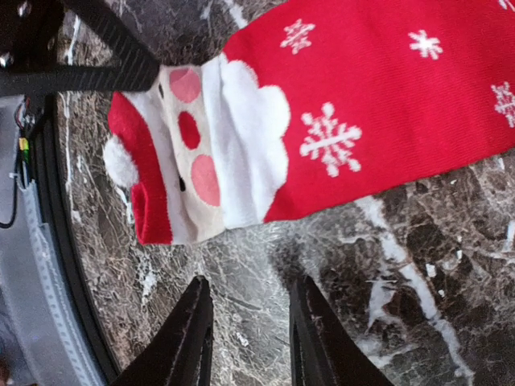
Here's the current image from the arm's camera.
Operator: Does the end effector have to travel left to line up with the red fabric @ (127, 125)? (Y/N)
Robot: Y
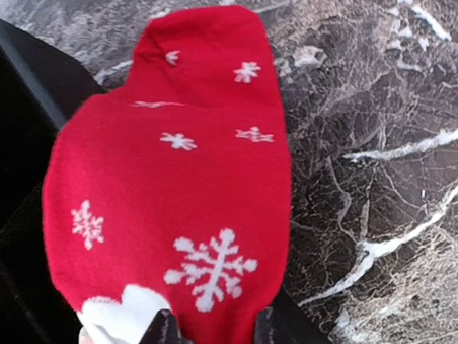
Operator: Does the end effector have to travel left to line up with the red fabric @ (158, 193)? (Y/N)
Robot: Y
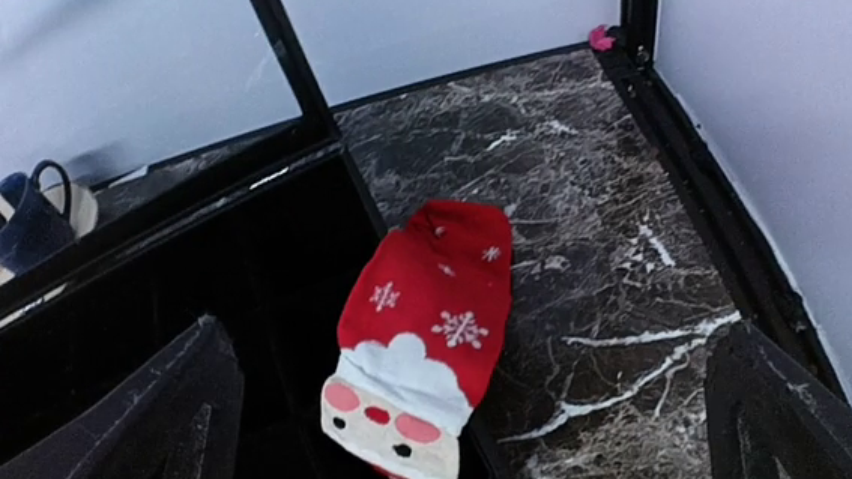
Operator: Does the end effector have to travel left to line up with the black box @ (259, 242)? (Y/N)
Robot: Y
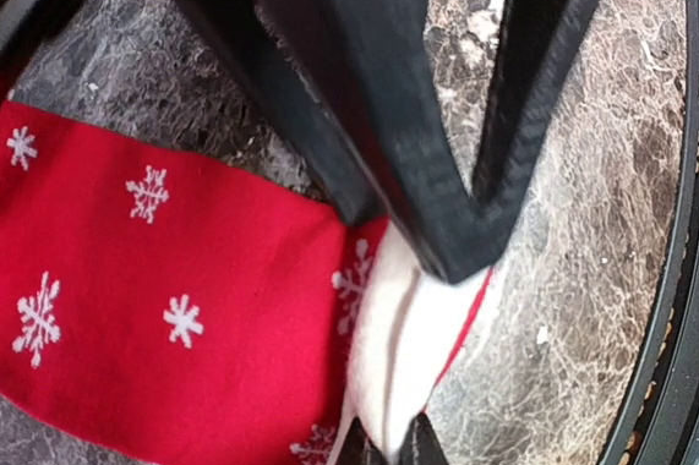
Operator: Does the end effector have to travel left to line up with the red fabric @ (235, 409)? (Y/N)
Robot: Y
